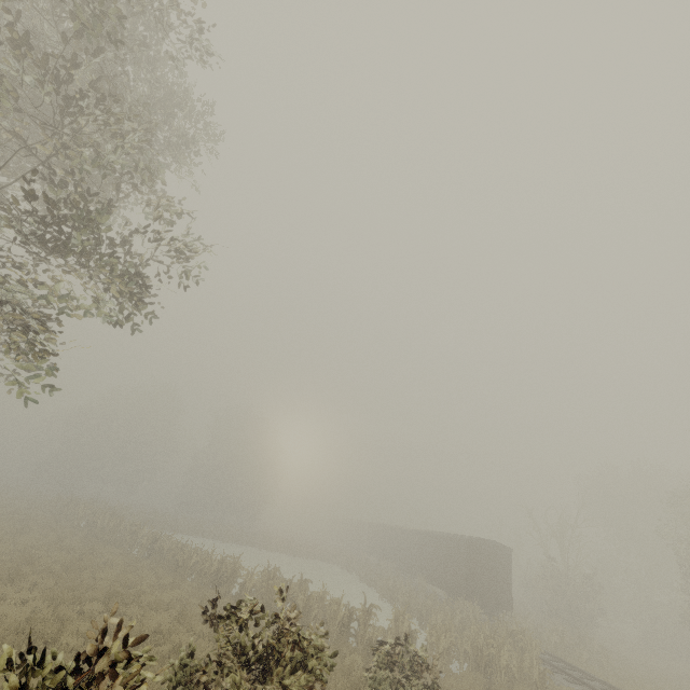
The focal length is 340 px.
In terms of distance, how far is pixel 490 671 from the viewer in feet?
43.3

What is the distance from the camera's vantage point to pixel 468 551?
2380cm

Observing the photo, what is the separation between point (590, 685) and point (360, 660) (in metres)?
10.2

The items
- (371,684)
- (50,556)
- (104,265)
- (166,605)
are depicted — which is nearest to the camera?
(104,265)

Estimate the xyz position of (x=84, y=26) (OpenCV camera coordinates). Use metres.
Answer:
(-4.11, -5.03, 5.45)

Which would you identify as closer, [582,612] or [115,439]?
[582,612]

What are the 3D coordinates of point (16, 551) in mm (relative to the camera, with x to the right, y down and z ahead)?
(-15478, 9734, 16266)

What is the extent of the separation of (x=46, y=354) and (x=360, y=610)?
609 inches

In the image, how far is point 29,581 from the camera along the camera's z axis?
1227 centimetres

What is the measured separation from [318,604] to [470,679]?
6.48 meters

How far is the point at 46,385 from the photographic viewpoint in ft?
19.1

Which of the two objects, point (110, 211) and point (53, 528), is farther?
point (53, 528)

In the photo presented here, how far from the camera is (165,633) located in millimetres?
10844

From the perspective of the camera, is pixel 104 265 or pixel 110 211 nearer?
pixel 104 265

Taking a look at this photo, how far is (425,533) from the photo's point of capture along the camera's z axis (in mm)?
30266

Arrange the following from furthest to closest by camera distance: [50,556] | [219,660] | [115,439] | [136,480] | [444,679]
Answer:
[136,480] > [115,439] > [50,556] > [444,679] > [219,660]
